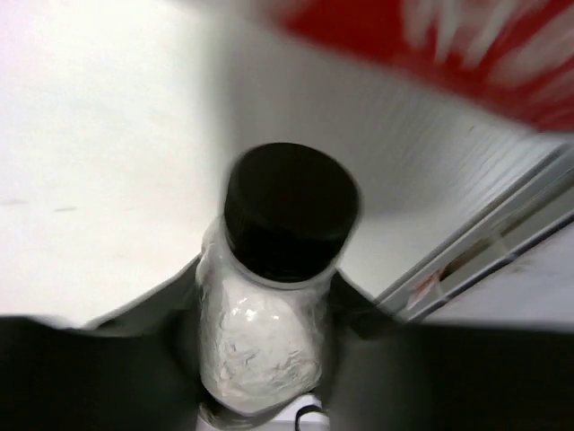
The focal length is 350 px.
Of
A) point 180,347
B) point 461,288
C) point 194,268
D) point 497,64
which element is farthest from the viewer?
point 461,288

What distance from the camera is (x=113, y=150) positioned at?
125mm

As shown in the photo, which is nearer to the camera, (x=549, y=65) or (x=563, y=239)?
(x=549, y=65)

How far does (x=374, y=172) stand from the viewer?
0.442 ft

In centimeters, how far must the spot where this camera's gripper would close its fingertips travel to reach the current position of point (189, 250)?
4.9

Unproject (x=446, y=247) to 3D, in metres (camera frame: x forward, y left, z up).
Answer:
(0.176, -0.083, -0.014)

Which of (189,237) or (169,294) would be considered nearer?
(169,294)

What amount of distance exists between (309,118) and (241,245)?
0.165ft

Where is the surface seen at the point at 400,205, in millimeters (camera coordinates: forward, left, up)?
(150, -51, 6)

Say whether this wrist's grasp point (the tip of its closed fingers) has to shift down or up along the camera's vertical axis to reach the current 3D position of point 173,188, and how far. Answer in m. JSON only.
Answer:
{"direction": "up", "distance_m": 0.029}

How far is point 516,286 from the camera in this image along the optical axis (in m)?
0.20

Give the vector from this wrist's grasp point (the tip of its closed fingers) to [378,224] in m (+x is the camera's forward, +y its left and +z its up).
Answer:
(0.011, -0.050, 0.014)

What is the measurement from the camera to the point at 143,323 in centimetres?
7.2

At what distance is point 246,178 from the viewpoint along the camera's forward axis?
85 mm

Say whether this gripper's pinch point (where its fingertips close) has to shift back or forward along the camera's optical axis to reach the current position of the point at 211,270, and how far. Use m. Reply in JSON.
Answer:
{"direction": "back", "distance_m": 0.047}

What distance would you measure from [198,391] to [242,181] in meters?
0.06

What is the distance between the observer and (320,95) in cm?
10.8

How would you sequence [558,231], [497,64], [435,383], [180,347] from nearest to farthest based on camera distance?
[435,383] < [180,347] < [497,64] < [558,231]

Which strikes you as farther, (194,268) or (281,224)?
(194,268)

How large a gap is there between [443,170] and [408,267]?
7.4 centimetres

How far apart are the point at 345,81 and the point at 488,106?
0.05m

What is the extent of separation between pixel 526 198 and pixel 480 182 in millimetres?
26

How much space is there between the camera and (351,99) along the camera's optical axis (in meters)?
0.11

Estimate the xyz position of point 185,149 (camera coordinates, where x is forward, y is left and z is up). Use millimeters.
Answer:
(125, 34, 25)

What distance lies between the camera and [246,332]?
0.10 meters

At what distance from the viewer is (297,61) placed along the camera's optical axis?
0.10 m

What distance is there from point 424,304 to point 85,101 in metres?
0.21
